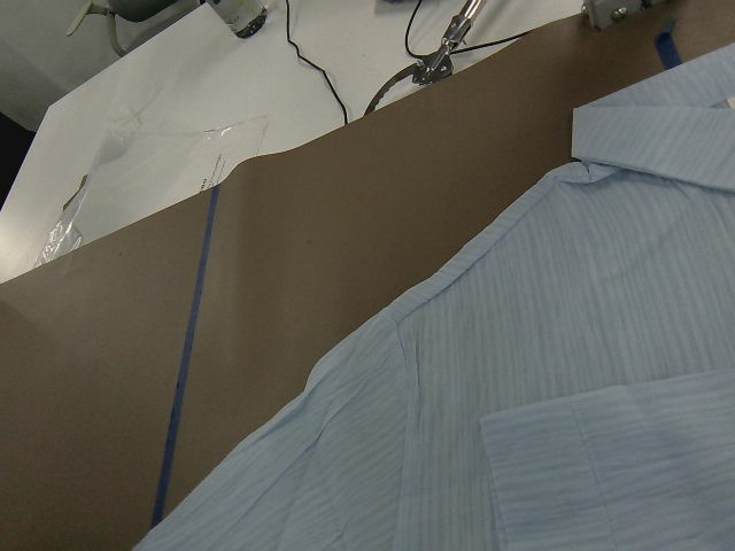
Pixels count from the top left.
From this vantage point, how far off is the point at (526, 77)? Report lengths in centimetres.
39.0 centimetres
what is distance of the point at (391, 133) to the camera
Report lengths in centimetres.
43.9 centimetres
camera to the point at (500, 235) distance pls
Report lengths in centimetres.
33.8 centimetres
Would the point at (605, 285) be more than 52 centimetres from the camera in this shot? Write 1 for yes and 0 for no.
0
